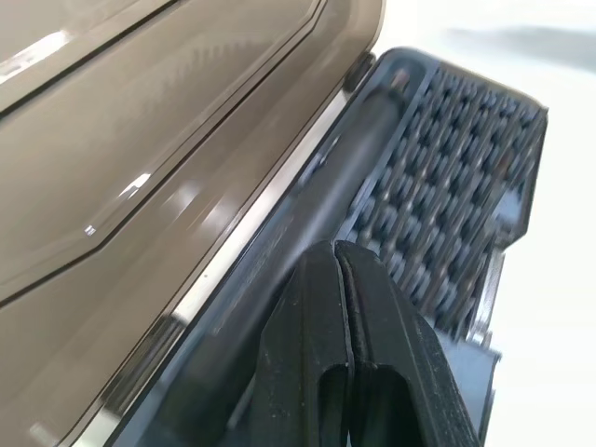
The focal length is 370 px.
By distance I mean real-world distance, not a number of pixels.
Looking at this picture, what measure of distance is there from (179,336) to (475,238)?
4.00 inches

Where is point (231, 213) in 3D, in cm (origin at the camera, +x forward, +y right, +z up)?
(13.9, -2.5, 0.4)

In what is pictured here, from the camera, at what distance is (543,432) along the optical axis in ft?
0.366

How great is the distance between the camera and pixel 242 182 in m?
0.146

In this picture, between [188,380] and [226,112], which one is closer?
[188,380]

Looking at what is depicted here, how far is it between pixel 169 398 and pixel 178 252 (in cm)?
5.0

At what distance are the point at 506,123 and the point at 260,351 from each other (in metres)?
0.144

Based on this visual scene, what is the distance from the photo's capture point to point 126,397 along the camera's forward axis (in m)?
0.103

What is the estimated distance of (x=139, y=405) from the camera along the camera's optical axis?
9.5 cm

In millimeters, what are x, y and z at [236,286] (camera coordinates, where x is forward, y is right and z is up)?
(105, -18, -18)

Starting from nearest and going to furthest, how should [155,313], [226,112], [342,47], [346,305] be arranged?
[346,305] < [155,313] < [226,112] < [342,47]

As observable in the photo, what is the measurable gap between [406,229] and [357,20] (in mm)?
137

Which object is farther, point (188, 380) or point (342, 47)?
point (342, 47)

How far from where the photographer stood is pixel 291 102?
0.553ft

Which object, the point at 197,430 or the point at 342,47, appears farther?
the point at 342,47

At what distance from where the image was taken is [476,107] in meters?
0.155

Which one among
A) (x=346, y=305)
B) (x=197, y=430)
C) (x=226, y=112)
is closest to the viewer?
(x=346, y=305)

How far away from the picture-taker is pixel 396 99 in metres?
0.154

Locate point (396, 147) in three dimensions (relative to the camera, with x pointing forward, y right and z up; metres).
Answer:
(0.143, 0.038, 0.030)

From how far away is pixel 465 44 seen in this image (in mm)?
245

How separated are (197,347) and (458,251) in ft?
0.281

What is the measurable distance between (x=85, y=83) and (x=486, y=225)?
0.131m

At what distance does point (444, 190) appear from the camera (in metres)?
0.134
